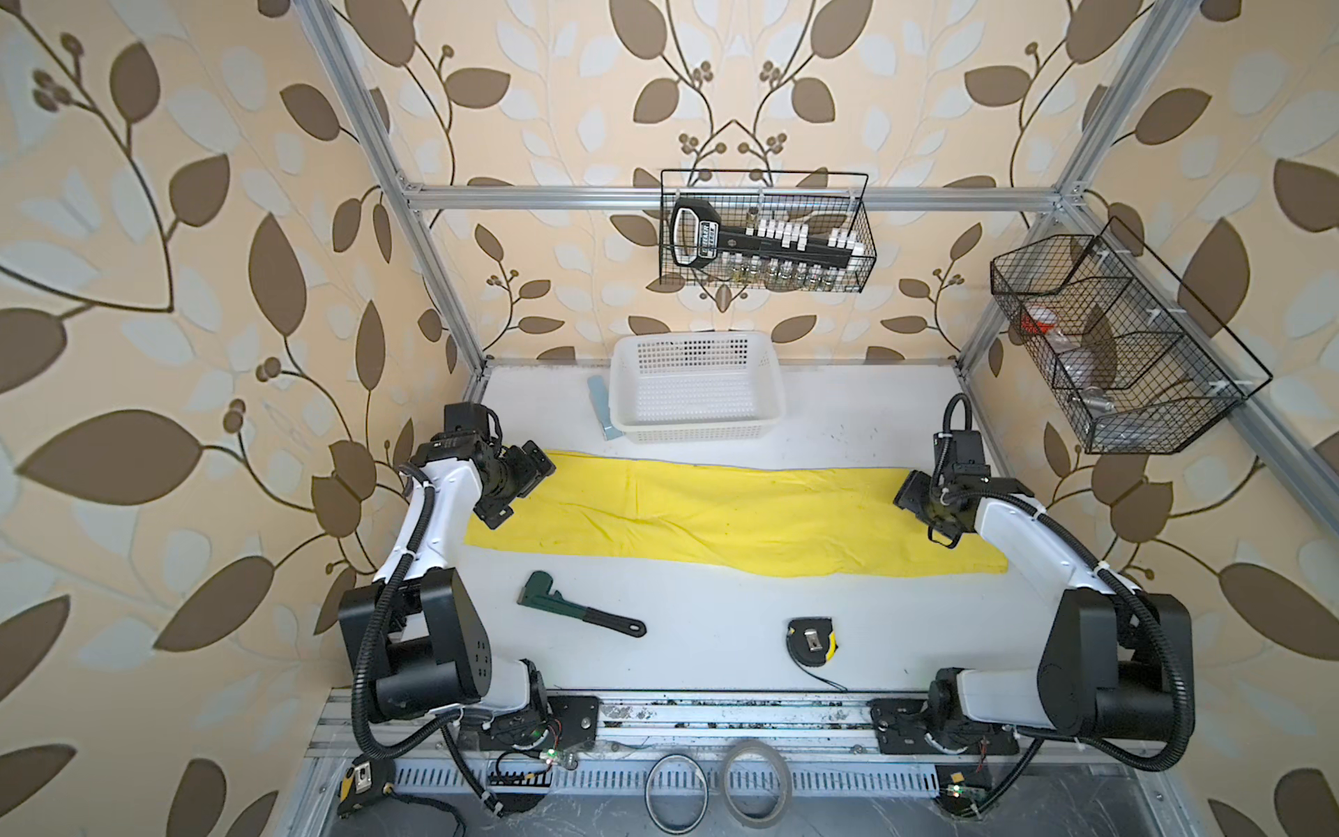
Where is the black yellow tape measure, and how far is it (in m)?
(812, 642), 0.803 m
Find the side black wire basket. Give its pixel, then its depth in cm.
(1103, 322), 81.7 cm
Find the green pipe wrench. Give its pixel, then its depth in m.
(539, 591), 0.867 m
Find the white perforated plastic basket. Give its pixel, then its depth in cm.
(662, 386), 119.0 cm
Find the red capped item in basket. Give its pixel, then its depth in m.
(1038, 319), 0.821 m
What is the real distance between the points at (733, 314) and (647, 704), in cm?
78.6
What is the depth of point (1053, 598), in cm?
49.2
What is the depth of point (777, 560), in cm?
89.4
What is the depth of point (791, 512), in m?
0.956
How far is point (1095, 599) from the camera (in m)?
0.439
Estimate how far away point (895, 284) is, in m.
1.101
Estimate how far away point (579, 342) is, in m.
1.221
